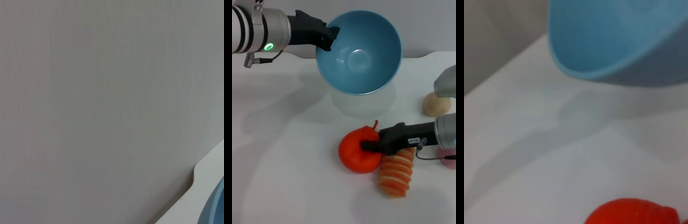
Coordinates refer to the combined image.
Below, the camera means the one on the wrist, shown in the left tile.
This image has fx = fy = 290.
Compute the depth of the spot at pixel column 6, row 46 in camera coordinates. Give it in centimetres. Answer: 22.4
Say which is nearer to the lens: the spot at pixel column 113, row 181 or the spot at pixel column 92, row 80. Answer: spot at pixel column 92, row 80
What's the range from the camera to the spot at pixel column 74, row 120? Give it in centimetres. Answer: 29.3
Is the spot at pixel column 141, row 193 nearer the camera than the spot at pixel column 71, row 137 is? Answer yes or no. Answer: no
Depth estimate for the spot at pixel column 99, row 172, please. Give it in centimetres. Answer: 34.6
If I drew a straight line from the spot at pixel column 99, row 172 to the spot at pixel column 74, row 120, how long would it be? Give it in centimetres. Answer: 8.5
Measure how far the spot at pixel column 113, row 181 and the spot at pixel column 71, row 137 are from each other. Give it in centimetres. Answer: 10.6
